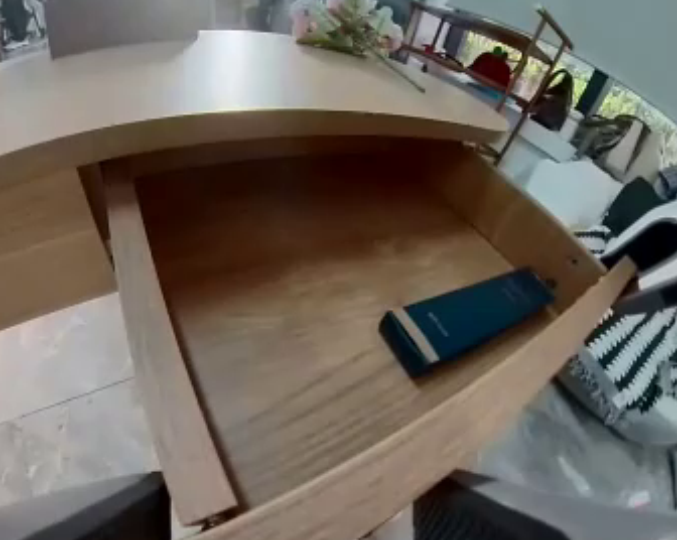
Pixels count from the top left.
- is the spot at pixel (516, 236) nearer to camera compared to the spot at pixel (103, 351)
(yes/no)
= yes
- is the spot at pixel (53, 146) nearer to camera compared to the spot at pixel (335, 125)
(yes/no)
= yes
- is the spot at pixel (496, 81) nearer to camera compared to the spot at pixel (164, 357)
(yes/no)
= no
- is the spot at pixel (244, 125) closer than 8.6 cm to the camera
(yes/no)
= no
